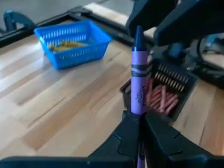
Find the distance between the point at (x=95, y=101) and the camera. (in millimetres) about 389 millimetres
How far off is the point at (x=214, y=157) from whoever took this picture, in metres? about 0.04 metres
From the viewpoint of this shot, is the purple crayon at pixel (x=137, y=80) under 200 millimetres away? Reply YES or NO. YES
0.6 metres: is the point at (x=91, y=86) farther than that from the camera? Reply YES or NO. NO
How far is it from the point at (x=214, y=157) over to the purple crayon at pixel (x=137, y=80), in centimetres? about 6 centimetres
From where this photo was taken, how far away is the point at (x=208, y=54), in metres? about 0.57 metres
